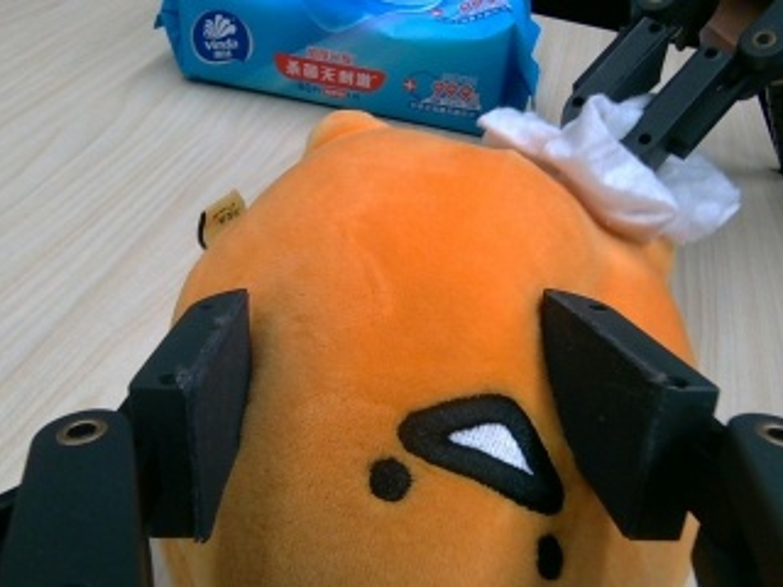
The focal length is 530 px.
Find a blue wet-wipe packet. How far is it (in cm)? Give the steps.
Location: (424, 62)
Endpoints: (179, 67), (537, 67)
Size in the image = 537 − 179 = 358 px
Actual size ≈ 19.9 cm
Distance from the camera = focal length × actual size ÷ size in the image = 530 × 19.9 ÷ 358 = 29.5 cm
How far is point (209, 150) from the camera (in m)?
0.27
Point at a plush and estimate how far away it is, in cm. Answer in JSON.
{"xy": [407, 483], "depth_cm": 7.7}
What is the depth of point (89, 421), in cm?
6.5
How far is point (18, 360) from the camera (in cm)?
18.5
